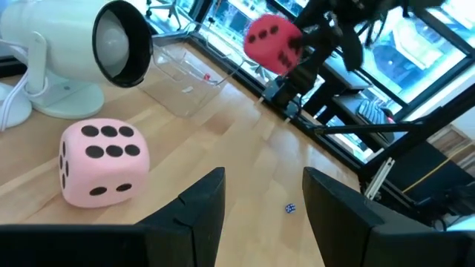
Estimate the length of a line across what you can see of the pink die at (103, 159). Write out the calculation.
Physical span ≈ 11.7 cm
Edge pixels: (102, 118), (106, 206)
Span in pixels = √((106 − 102)² + (206 − 118)²) = 88 px
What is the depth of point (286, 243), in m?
0.479
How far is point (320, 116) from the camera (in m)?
1.599
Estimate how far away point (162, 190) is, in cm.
40.2
